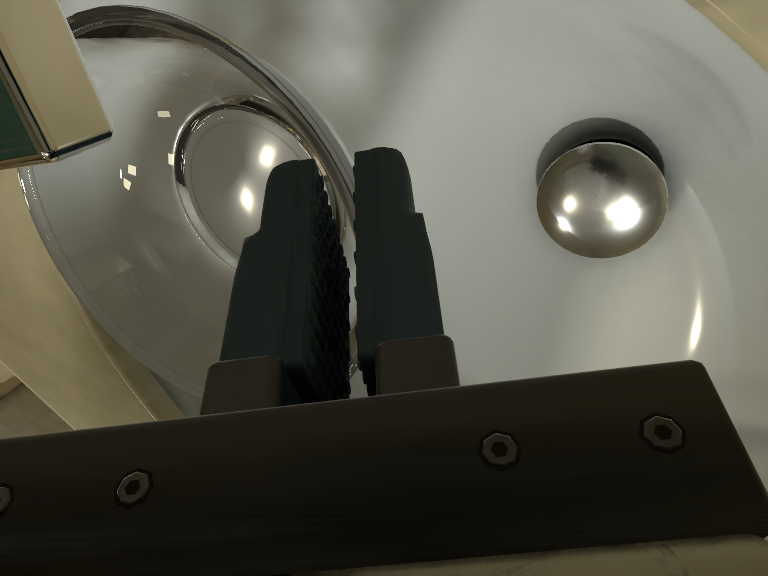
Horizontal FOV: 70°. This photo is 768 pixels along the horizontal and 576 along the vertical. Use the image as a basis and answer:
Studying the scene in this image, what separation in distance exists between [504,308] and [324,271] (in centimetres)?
27.1

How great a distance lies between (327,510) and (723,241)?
11.47 inches

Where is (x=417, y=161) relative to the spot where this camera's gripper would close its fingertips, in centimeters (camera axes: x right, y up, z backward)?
(2.8, 6.0, -20.3)

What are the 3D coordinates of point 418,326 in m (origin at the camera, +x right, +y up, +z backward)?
(0.005, -0.006, -0.083)

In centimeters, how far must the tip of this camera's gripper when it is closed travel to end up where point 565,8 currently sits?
18.3

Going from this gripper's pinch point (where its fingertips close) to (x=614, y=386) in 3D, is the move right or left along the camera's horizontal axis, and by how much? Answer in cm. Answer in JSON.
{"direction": "right", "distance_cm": 3.5}

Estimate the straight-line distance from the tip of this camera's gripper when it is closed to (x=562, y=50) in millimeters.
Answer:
194

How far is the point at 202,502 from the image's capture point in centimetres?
6.3

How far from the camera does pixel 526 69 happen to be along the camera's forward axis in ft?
0.92

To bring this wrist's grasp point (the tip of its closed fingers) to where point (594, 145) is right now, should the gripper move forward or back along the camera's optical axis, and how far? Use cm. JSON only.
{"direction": "forward", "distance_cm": 14.6}

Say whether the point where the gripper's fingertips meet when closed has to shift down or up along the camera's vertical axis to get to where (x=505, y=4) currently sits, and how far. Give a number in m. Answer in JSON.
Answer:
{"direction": "up", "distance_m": 0.117}

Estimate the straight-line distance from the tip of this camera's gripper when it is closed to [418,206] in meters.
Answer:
0.22

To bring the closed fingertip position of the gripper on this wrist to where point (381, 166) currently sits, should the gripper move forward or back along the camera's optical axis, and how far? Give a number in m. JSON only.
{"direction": "back", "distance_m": 0.021}

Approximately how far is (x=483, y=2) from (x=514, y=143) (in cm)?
7.6

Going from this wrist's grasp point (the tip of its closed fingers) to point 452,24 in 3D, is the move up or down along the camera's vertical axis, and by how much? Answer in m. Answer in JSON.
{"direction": "up", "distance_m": 0.116}

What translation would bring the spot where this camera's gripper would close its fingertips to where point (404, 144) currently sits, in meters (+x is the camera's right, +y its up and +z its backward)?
(0.020, 0.069, -0.199)

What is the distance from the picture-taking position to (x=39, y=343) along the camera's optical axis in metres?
0.37

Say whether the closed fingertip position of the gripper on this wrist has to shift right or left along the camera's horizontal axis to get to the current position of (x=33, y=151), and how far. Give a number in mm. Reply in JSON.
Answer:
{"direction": "left", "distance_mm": 44}

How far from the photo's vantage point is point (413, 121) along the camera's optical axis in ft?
1.05

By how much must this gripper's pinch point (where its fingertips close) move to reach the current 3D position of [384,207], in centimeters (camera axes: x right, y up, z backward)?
(0.8, -0.1, 2.9)
